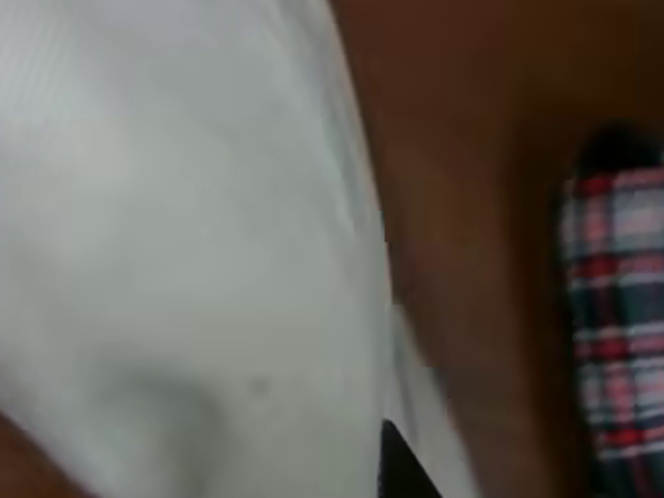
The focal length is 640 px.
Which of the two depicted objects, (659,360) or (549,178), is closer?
(659,360)

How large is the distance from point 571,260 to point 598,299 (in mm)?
21

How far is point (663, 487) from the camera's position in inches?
10.78

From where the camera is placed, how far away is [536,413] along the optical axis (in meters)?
0.306

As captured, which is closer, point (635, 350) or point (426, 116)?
point (635, 350)

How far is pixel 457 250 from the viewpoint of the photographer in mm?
306

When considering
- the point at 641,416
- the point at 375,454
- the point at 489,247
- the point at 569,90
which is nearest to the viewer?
the point at 375,454

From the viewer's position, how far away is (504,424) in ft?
0.975

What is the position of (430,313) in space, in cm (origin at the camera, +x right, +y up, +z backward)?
(4.5, -2.9, -29.3)

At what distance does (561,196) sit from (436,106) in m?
0.075

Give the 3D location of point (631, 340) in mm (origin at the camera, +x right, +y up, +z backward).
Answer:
(130, -40, -280)

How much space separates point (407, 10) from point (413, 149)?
0.253 ft

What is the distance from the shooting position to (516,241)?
1.060 feet

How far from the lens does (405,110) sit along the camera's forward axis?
1.020ft

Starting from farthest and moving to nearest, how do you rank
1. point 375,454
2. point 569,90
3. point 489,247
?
point 569,90
point 489,247
point 375,454

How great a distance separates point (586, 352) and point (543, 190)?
0.302 feet

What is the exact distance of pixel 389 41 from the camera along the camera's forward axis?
31.5 cm

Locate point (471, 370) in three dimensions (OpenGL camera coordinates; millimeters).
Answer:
(64, -55, -296)

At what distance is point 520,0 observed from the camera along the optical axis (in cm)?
36.1

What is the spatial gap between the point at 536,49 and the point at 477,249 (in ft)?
0.429

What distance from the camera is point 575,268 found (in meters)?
0.293

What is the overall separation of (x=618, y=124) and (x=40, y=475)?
345 mm

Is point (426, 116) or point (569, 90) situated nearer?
point (426, 116)
